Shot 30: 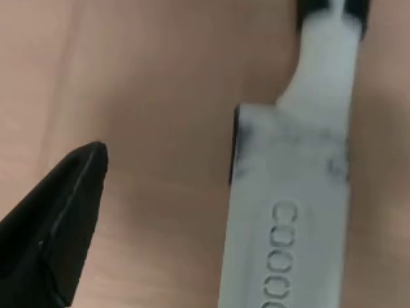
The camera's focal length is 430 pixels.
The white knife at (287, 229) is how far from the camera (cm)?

16.3 centimetres

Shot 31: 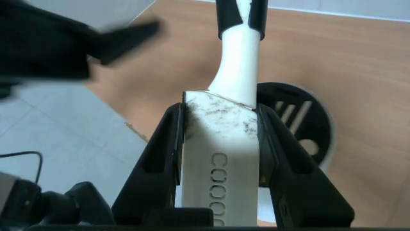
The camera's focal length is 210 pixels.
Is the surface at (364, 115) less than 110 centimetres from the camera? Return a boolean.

True

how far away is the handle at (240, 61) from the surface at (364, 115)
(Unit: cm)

43.8 centimetres

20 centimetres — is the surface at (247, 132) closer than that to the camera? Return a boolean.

True

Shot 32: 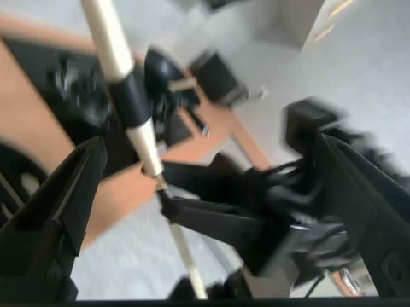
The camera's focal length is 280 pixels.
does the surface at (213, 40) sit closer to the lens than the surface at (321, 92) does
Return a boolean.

True

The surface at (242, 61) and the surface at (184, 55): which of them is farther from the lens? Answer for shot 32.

The surface at (242, 61)

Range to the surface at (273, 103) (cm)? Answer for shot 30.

19.1 centimetres

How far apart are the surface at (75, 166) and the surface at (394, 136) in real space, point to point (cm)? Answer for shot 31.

130.5 centimetres

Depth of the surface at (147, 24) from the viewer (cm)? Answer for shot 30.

20.4 centimetres

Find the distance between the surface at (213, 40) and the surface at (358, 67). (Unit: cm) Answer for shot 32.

90.4 centimetres

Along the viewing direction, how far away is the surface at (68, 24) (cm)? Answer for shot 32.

73.0 centimetres

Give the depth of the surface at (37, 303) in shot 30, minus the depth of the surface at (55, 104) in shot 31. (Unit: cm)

-85.6 centimetres

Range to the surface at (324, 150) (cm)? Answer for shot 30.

16.7 centimetres

